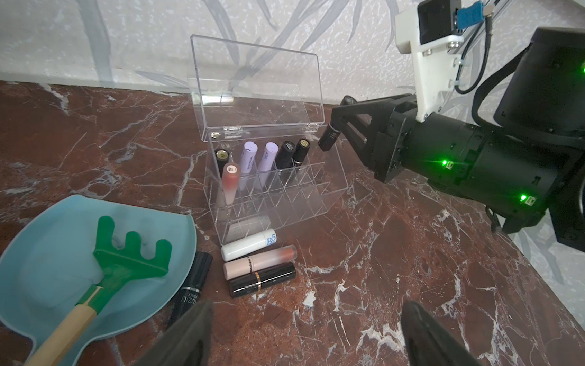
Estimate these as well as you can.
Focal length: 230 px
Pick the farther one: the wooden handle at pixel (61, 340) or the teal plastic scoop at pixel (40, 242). The teal plastic scoop.
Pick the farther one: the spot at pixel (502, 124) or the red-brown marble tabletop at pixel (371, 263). The red-brown marble tabletop at pixel (371, 263).
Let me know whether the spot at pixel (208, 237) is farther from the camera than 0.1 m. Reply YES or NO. YES.
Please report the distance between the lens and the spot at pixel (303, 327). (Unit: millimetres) Approx. 278 mm.
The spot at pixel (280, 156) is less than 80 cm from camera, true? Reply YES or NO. YES.
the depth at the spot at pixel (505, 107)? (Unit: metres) Approx. 0.162 m.
